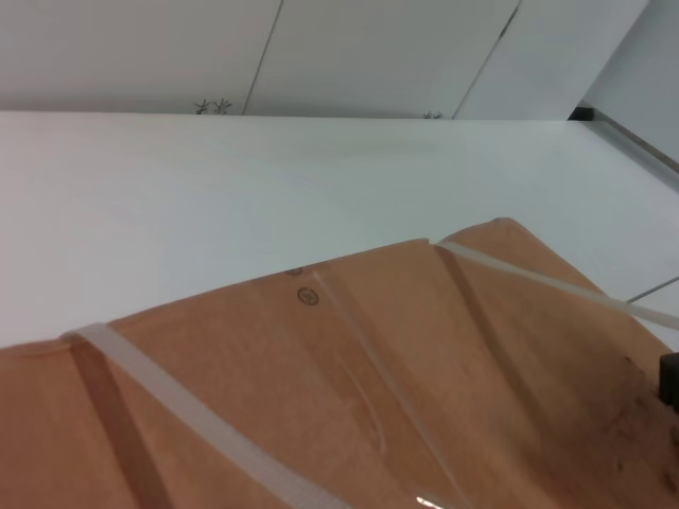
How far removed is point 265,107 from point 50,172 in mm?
326

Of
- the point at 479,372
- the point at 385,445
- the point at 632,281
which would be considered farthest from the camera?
the point at 632,281

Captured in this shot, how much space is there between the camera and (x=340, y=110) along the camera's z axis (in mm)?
910

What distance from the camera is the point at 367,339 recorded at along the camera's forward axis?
0.516 meters

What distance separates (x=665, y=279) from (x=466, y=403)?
1.761 ft

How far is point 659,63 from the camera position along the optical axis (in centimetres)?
125.4

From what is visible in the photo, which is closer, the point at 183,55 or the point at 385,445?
the point at 385,445

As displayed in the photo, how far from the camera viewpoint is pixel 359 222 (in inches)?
27.59

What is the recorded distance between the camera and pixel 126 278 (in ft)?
1.639

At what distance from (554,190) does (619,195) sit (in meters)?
0.172

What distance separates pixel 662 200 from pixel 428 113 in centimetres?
47.3

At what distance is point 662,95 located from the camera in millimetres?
1256

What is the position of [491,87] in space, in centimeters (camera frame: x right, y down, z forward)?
(26.7, -28.5, 109.0)

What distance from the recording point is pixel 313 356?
0.477m

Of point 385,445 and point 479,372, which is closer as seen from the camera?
point 385,445

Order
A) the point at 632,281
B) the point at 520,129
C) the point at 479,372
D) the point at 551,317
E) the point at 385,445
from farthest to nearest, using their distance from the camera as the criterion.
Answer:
the point at 520,129, the point at 632,281, the point at 551,317, the point at 479,372, the point at 385,445

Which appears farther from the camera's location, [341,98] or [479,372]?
[341,98]

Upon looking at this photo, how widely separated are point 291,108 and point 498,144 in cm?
39.0

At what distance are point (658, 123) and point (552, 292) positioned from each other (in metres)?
0.763

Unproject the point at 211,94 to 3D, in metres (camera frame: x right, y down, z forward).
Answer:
(-0.142, -0.191, 0.761)

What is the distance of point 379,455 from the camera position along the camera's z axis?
43.2cm

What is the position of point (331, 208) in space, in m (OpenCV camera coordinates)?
(-0.001, -0.054, 0.704)

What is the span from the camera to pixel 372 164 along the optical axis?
82.7 cm
